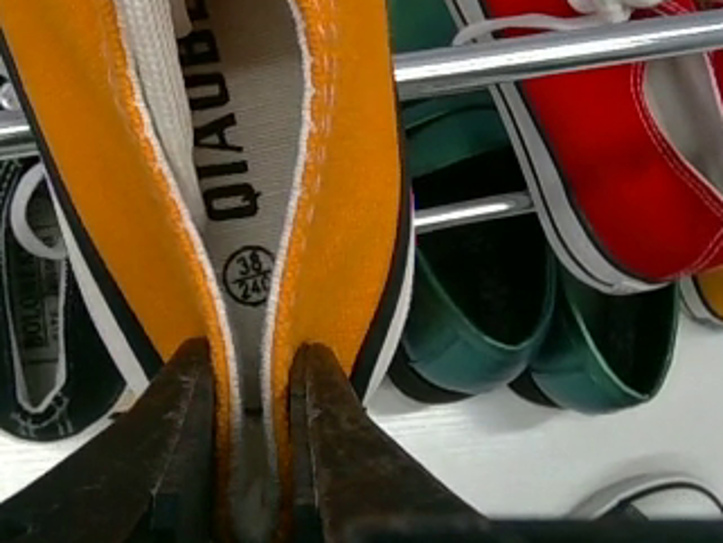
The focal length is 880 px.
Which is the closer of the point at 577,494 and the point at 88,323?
the point at 88,323

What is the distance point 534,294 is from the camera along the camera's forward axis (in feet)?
1.45

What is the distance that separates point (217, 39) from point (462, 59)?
0.288 ft

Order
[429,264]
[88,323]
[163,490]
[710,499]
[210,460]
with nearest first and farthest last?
[163,490], [210,460], [88,323], [429,264], [710,499]

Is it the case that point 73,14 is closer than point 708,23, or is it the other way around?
point 73,14

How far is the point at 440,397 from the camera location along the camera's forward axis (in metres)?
0.50

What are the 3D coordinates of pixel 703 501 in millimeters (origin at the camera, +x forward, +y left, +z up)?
(537, -202, -136)

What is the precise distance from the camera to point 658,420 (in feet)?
1.92

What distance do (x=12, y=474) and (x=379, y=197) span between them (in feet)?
1.34

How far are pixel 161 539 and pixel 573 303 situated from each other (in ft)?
1.38

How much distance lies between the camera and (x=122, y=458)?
9.1 cm

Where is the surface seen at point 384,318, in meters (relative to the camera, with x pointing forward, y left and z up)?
(0.151, -0.004, -0.008)

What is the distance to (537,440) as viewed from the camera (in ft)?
1.84

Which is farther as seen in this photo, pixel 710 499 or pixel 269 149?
pixel 710 499

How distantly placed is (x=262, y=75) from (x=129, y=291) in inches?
1.56

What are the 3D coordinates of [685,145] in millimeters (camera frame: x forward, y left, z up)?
(343, -123, 48)

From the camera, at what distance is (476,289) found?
0.44m

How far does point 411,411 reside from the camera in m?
0.54

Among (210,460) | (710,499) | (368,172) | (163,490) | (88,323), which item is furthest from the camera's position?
(710,499)

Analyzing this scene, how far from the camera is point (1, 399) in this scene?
25.9cm

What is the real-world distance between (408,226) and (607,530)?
0.12 m

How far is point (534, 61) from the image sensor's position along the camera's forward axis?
8.40 inches

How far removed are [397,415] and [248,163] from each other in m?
0.42
